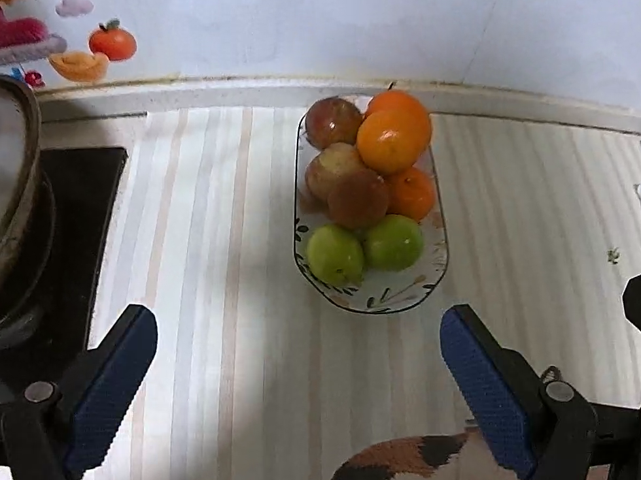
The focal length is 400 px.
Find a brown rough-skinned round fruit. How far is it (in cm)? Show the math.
Position in the image: (357, 203)
Opposite edges: (328, 210), (389, 190)
Apparent span = sqrt((389 - 328)^2 + (210 - 190)^2) = 64 px
True span ≈ 5.7 cm
Depth = focal length * true span / apparent span = 400 * 5.7 / 64 = 35.6 cm
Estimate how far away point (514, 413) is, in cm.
6.5
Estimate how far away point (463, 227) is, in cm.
43.2
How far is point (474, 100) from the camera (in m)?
0.500
